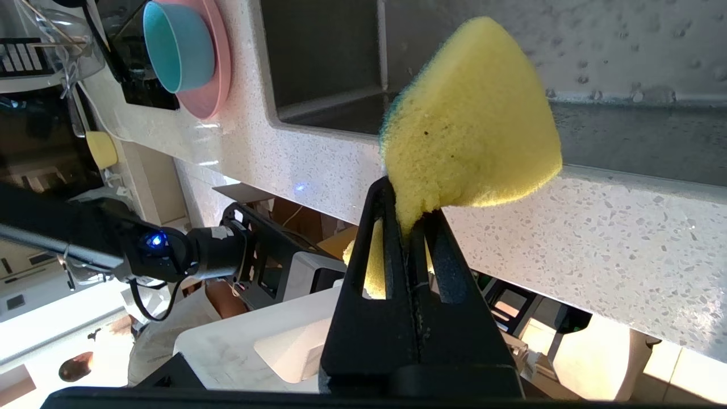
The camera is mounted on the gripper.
depth of point (649,166)
1. 0.232 m 2. 0.988 m 3. 0.478 m 4. 0.112 m
=> 1.
depth of point (83,54)
1. 0.275 m 2. 0.488 m 3. 0.155 m 4. 0.866 m
=> 4.
depth of point (250,220)
1. 0.644 m 2. 1.119 m
=> 1.
depth of point (373,44)
1. 1.190 m 2. 0.277 m 3. 2.467 m 4. 0.574 m
=> 4.
